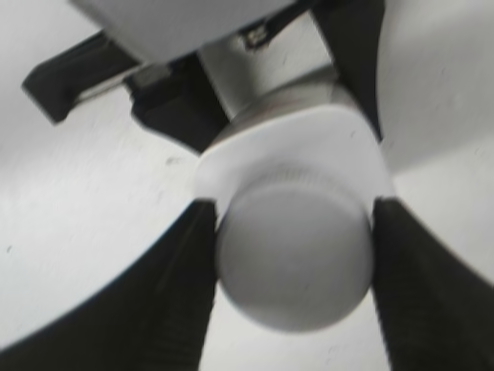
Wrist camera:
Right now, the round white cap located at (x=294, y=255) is 0.017m from the gripper tips.
